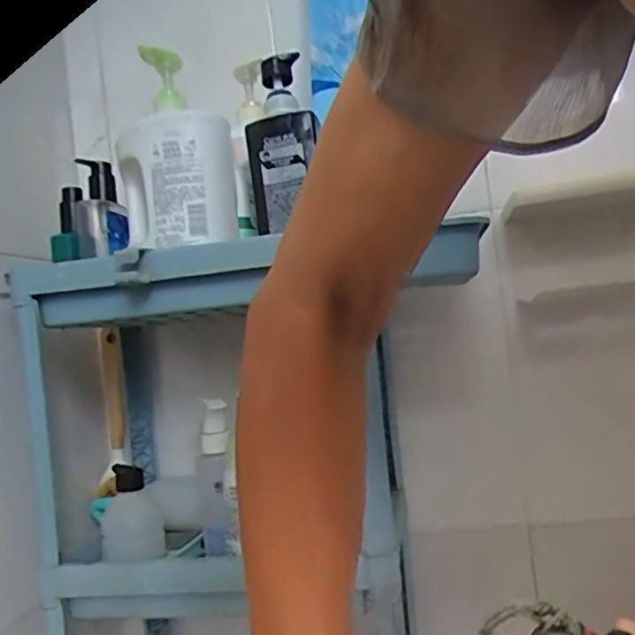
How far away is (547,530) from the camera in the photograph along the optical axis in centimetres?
75.3

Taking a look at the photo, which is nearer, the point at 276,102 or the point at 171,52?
the point at 276,102

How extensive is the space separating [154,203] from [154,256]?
0.245 ft

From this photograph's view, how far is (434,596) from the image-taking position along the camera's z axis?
728 mm

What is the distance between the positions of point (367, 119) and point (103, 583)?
508 millimetres

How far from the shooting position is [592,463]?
75.9 centimetres

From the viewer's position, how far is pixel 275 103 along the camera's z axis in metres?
0.609

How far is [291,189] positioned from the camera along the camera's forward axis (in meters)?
0.582

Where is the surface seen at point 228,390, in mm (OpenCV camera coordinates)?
(-112, 92, 761)

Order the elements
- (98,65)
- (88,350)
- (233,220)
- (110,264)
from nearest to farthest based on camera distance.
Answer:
(110,264) < (233,220) < (88,350) < (98,65)

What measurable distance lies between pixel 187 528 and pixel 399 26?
0.630 meters

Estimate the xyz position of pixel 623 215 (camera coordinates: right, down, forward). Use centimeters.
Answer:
(36.9, -12.3, 72.4)

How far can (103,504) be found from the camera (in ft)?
2.548

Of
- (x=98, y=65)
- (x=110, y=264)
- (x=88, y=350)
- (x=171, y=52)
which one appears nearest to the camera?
(x=110, y=264)

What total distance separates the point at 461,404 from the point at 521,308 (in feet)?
0.469

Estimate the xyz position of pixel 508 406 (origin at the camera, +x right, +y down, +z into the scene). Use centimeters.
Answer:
(24.0, 11.2, 75.7)

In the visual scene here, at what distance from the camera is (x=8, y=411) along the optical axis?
36.27 inches

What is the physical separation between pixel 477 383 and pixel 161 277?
423 mm

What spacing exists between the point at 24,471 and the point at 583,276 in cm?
90.3

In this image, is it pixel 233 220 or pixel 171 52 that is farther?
pixel 171 52

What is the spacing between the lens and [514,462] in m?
0.757

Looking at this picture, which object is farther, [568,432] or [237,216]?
[568,432]

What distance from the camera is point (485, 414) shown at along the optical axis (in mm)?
756
